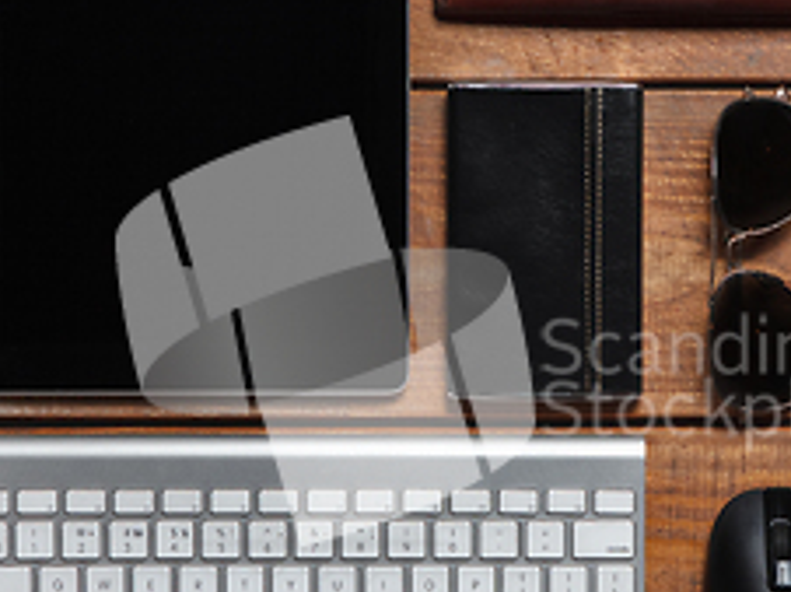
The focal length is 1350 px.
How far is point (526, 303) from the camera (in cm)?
55.5
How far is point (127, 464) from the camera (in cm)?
55.7
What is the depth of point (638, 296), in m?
0.562
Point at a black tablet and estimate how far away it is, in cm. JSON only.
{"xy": [159, 47], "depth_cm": 55.0}
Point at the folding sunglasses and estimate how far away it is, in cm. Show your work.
Pixel: (757, 299)
Edges: (761, 99), (761, 408)
Size in pixels = 408 - 99 = 309 px
Real size ≈ 12.8 cm
Distance = focal length · real size / size in pixels = 1350 · 12.8 / 309 = 55.9 cm
